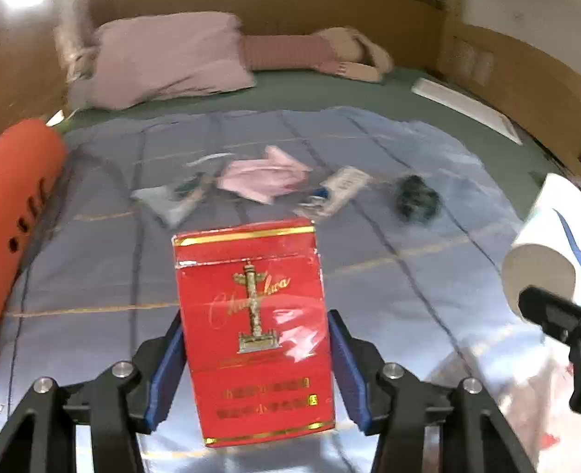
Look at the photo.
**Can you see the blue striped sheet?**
yes

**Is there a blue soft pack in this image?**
no

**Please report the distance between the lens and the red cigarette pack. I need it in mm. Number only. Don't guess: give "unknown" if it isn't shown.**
100

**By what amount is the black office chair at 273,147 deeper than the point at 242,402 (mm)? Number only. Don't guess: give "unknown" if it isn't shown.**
unknown

